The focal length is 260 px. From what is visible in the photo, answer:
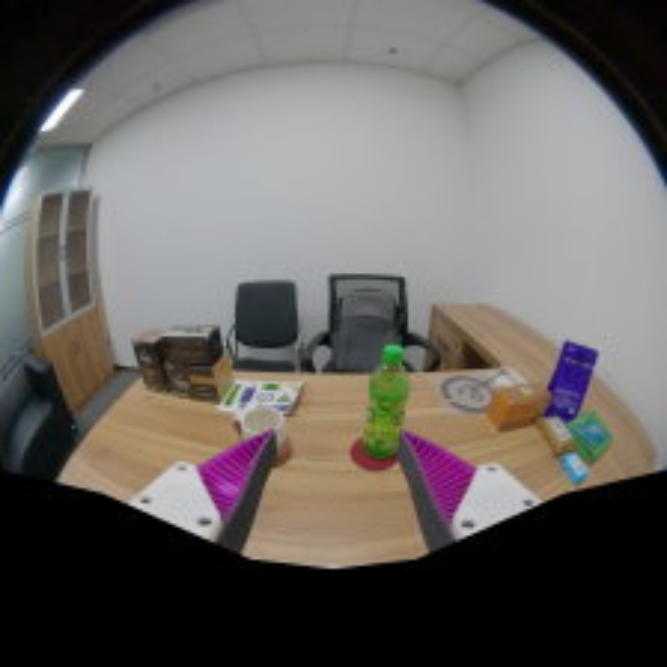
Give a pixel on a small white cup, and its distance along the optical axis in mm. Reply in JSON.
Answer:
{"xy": [260, 421], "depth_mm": 428}

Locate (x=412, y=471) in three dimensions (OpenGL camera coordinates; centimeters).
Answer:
(3.7, -6.8, -10.9)

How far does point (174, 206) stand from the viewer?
1.418 m

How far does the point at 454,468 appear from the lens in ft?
0.315

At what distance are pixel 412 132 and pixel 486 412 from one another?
1.674 meters

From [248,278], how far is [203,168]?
2.877ft

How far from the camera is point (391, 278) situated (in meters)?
1.346

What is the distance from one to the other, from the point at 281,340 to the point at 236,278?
55.4cm

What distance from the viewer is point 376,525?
28.5cm

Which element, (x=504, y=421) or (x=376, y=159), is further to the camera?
(x=376, y=159)

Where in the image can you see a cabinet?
(69, 284)

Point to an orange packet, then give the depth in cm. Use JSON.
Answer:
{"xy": [519, 406], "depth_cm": 41.0}

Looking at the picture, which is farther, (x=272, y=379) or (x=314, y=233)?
(x=314, y=233)

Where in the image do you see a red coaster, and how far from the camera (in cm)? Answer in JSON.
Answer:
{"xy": [367, 460], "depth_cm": 41.0}

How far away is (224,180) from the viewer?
1.375 m

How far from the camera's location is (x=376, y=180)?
4.574ft

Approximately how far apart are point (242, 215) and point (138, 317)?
1249 mm

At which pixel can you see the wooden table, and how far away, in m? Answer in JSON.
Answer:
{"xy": [323, 507], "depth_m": 0.318}

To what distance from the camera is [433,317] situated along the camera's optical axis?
1.372 m

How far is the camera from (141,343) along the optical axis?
1.656 feet

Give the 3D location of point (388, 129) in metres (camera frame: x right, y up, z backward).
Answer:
(0.343, 1.299, -1.257)

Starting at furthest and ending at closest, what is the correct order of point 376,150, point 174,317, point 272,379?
point 174,317
point 376,150
point 272,379

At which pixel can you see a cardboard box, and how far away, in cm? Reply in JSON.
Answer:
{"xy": [180, 361], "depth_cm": 51.2}
